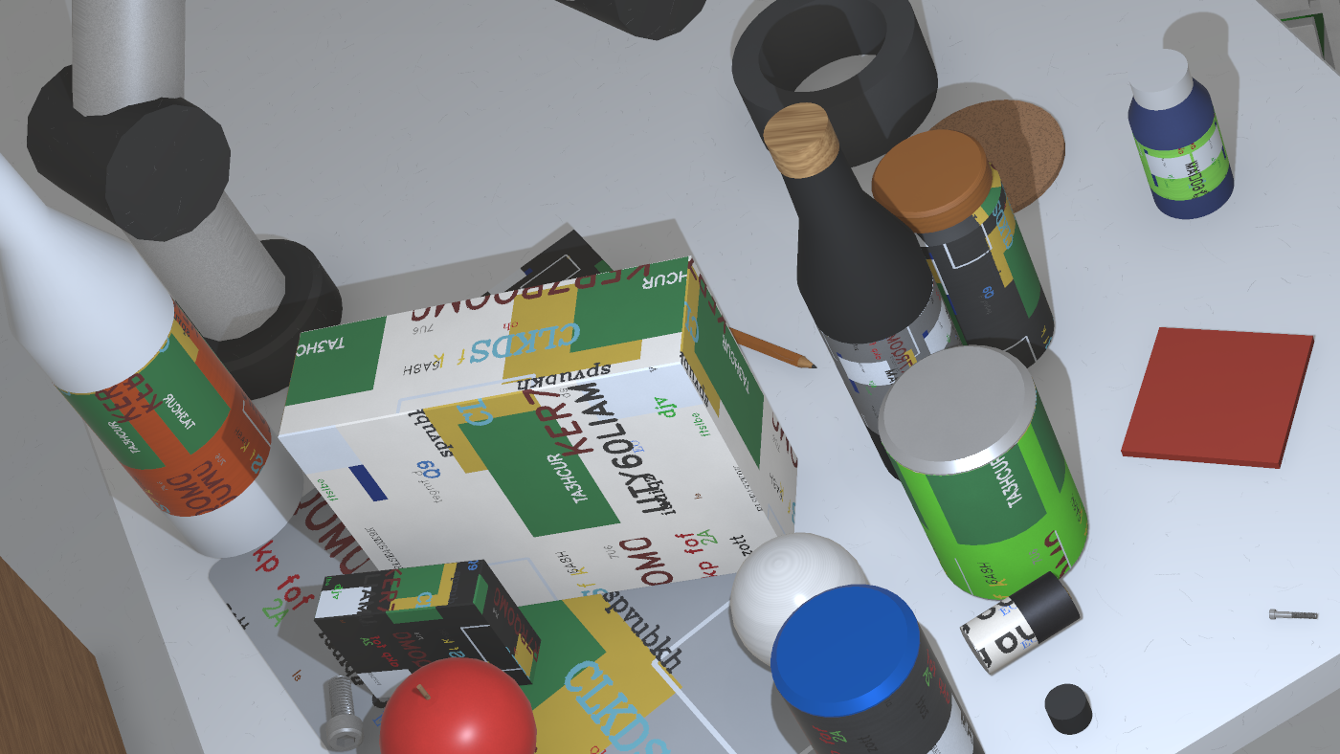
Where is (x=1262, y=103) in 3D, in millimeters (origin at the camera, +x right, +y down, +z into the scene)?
(315, -145, 1356)

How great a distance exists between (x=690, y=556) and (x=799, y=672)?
8.05 inches

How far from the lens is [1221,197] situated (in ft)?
4.322

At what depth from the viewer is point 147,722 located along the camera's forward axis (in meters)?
2.549

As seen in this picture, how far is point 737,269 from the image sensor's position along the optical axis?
4.653 feet

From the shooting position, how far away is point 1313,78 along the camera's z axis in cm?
135.4

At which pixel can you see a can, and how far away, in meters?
(983, 470), 1.135 meters

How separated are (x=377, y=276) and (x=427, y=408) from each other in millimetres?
341

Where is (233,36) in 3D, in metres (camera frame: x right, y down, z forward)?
(-0.297, -0.231, 1.731)

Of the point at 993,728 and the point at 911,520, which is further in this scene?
the point at 911,520

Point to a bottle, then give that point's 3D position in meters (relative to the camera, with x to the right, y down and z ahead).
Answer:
(1177, 137), at (0.255, -0.120, 1.278)

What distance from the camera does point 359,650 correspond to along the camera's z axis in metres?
1.276

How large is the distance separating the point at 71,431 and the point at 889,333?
6.096 feet

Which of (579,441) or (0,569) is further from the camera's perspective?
(0,569)

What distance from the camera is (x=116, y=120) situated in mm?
1359

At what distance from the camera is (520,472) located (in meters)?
1.228

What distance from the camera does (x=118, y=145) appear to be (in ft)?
4.424

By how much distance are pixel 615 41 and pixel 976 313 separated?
416 mm

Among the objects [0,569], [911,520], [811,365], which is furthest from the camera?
[0,569]
